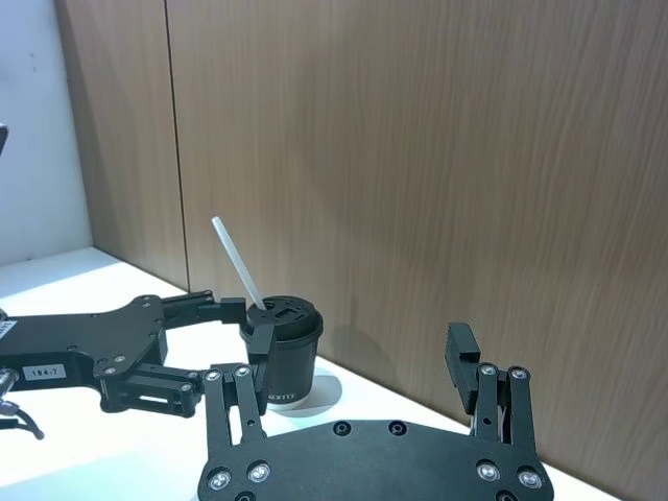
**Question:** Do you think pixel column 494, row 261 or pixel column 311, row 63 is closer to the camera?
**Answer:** pixel column 494, row 261

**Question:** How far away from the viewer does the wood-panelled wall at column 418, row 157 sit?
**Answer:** ~390 millimetres

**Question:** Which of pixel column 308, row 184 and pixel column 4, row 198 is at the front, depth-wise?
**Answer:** pixel column 308, row 184

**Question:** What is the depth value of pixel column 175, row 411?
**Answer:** ~221 millimetres

